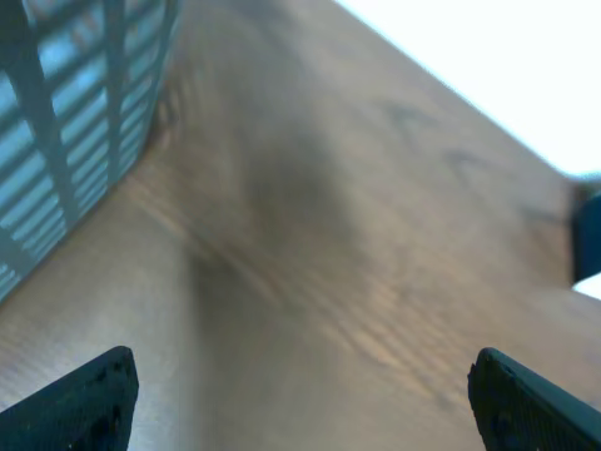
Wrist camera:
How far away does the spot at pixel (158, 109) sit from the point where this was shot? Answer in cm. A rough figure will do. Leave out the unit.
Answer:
36
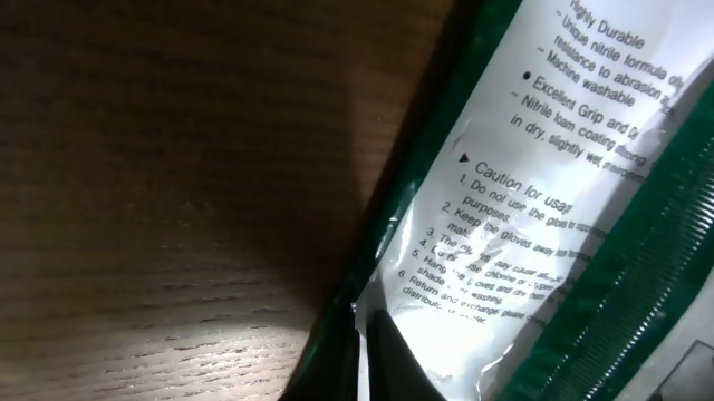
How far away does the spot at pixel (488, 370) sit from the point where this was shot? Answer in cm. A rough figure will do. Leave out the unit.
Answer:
11
